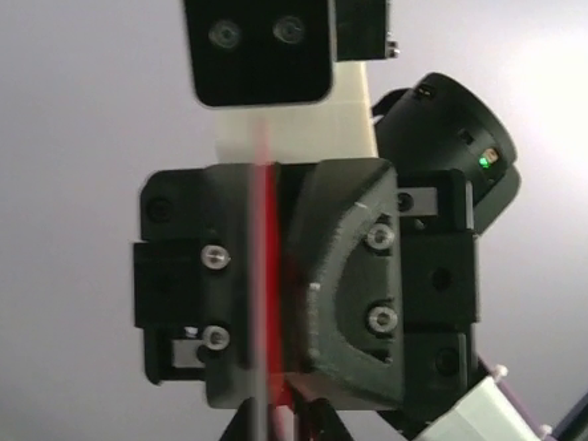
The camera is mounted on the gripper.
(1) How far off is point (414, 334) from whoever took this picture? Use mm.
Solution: 163 millimetres
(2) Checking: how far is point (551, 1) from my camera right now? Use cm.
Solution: 66.3 centimetres
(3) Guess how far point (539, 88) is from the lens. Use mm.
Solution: 679 millimetres
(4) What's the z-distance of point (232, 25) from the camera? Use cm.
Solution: 16.0 centimetres
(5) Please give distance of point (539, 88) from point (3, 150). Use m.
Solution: 0.655 metres
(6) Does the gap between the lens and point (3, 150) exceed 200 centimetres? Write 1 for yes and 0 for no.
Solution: 0
